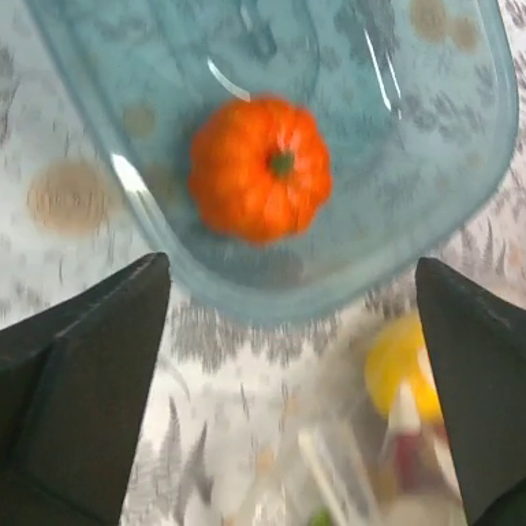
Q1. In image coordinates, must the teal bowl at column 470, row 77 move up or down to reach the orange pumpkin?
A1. down

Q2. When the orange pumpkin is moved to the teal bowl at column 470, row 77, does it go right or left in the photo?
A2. right

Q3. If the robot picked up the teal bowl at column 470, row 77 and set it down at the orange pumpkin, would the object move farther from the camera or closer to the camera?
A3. closer

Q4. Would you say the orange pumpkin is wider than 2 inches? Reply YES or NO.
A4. YES.

